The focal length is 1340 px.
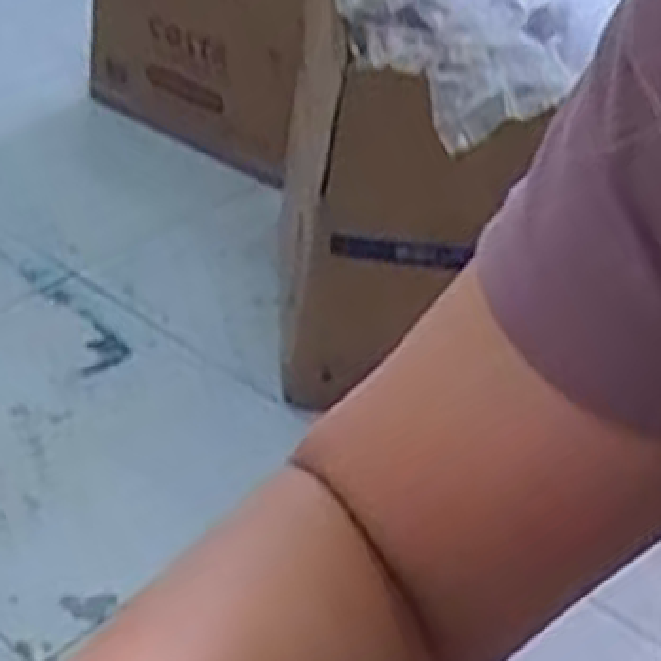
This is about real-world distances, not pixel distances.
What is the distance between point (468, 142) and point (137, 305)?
559mm

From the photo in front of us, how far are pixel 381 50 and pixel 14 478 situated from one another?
59.5 cm

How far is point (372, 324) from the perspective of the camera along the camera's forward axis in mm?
1479

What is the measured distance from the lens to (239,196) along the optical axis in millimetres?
1916

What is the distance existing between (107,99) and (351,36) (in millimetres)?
793

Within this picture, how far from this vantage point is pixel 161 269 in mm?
1742

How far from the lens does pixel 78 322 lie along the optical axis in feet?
5.359

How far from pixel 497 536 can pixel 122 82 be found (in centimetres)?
181.0

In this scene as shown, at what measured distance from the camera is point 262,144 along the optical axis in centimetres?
199.9

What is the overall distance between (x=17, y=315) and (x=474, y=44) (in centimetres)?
66.0

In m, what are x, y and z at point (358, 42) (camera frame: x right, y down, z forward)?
(0.029, -0.299, 1.389)

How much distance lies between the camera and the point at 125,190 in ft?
6.193

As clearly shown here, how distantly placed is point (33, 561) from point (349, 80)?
0.579 m

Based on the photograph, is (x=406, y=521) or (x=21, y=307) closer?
(x=406, y=521)

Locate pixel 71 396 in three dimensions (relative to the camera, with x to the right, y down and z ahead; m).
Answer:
(-0.301, 0.077, 1.539)

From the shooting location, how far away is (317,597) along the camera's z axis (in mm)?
314

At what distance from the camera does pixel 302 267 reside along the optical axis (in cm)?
145.0

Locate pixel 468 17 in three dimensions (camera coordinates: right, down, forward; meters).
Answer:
(0.143, -0.324, 1.389)

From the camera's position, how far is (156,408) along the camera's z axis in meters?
1.540

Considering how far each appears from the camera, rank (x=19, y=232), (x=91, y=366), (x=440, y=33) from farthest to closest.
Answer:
(x=19, y=232) → (x=91, y=366) → (x=440, y=33)

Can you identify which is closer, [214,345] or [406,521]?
[406,521]

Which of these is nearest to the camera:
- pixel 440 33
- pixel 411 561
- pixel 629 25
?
pixel 629 25
